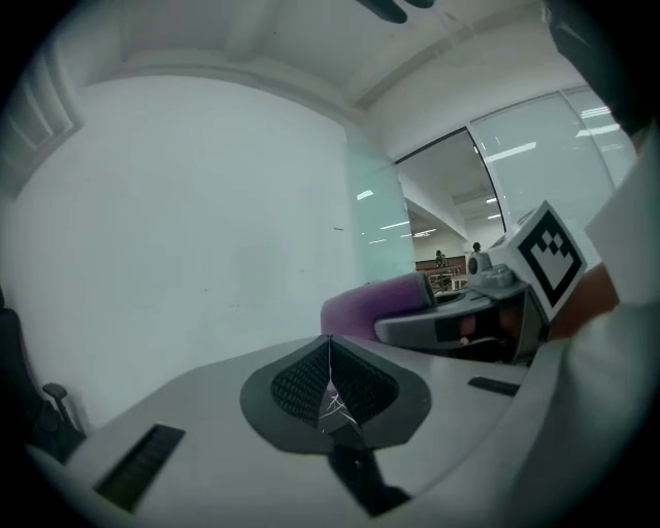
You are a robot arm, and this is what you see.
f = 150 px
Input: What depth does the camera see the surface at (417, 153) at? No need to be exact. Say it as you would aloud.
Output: one hundred thirty-four centimetres
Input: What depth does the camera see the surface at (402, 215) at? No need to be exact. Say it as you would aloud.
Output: one hundred forty-five centimetres
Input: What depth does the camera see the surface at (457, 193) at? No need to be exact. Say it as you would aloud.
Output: three hundred nine centimetres
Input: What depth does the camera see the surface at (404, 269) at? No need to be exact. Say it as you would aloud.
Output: one hundred thirty-five centimetres
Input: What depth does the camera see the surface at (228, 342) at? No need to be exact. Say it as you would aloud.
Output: fifty-seven centimetres
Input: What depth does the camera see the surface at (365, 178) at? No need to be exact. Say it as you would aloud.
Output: one hundred nineteen centimetres
